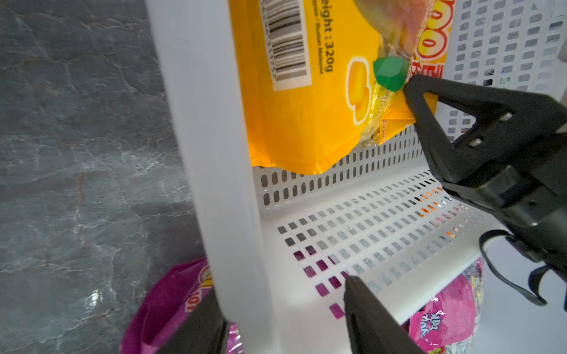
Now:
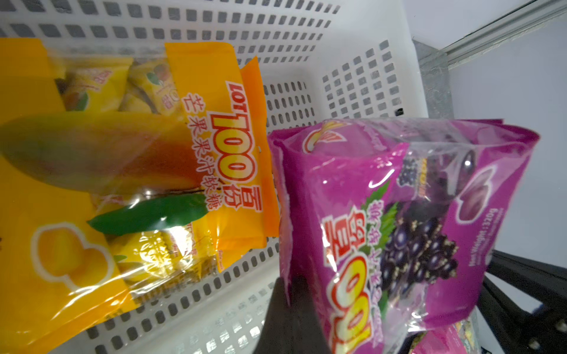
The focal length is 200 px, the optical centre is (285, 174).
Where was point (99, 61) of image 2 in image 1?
out of view
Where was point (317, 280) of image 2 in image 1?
moved
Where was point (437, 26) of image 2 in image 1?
out of view
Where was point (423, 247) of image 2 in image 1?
out of view
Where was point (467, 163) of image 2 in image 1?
out of view
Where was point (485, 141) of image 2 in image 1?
out of view
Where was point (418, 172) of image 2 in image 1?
out of view
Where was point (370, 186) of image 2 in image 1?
out of view
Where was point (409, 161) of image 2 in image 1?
out of view
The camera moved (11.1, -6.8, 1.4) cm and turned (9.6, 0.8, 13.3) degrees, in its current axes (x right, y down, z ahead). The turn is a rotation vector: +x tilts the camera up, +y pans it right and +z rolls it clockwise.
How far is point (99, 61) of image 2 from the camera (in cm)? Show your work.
Match in image 1: out of view, so can't triangulate
Depth by eye ≈ 11.2 cm
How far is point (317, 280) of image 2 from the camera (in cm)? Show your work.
Match in image 1: it moved, so can't triangulate
Depth by eye ≈ 7.9 cm
